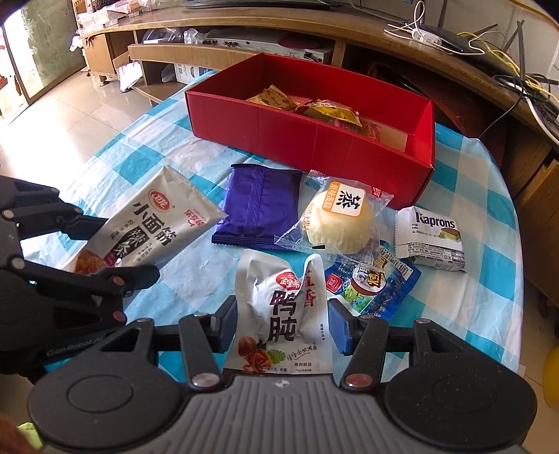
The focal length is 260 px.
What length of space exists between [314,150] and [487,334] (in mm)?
258

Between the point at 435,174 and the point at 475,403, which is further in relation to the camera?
the point at 435,174

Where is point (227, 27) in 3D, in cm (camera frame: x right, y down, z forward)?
(-13.4, -53.2, 47.1)

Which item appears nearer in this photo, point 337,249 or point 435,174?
point 337,249

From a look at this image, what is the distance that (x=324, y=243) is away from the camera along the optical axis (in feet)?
0.672

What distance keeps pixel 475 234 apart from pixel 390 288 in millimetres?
155

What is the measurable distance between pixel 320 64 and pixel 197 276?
1.134 ft

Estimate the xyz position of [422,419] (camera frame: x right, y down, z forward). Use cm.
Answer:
(2.9, 3.7, 3.9)

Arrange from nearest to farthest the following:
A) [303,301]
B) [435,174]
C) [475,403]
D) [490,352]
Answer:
[475,403]
[303,301]
[490,352]
[435,174]

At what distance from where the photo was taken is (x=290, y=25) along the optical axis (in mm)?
313

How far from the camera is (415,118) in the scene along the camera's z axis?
1.062 feet

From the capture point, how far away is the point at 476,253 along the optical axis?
23.4cm

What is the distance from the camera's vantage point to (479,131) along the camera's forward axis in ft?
1.162

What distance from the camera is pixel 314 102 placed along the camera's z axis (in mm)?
350

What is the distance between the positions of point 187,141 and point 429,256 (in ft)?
1.028

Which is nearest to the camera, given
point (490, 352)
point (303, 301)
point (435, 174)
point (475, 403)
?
point (475, 403)

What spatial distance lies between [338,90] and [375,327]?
1.241 ft

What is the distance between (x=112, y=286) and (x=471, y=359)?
15.9cm

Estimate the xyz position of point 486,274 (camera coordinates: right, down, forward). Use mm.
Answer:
(223, 36, 219)

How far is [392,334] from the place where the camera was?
0.278ft

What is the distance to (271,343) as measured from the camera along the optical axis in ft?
0.431

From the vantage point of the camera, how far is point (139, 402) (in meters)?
0.042

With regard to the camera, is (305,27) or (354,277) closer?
(354,277)
